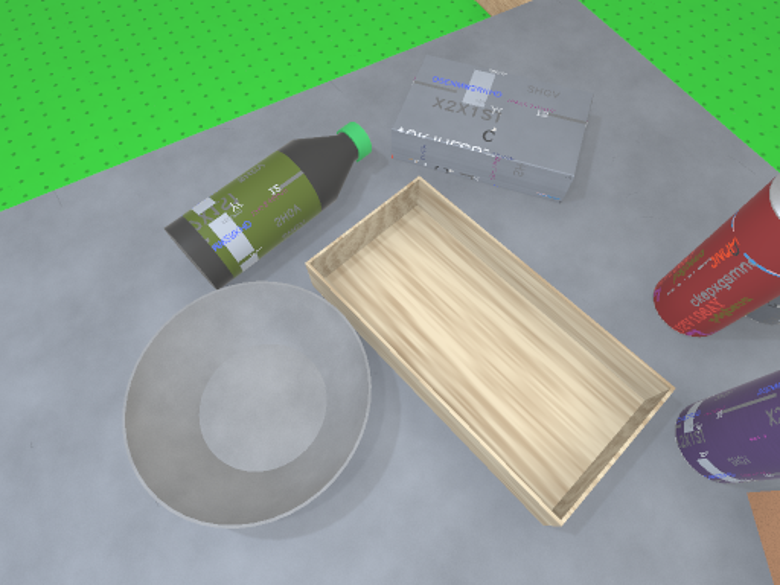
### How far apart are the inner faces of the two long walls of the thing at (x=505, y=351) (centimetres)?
11.1 centimetres.

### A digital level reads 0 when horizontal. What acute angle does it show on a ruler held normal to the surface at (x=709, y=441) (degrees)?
0°.

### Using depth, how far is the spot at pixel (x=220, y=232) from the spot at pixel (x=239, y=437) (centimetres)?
14.1 centimetres.

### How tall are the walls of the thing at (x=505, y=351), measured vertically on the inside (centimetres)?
3.5 centimetres.

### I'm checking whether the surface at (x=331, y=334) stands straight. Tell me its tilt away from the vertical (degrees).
40°.

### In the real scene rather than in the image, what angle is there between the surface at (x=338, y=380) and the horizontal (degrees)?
45°.

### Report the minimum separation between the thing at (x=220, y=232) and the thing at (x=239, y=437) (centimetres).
1.6 centimetres.

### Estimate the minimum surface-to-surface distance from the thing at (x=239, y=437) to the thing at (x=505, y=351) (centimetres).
1.0 centimetres.

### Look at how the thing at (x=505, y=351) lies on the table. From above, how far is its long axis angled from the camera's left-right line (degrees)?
47°.

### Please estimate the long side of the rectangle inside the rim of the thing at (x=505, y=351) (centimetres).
22.7 centimetres.

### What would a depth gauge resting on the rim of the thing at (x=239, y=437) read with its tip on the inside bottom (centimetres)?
3.7 centimetres.

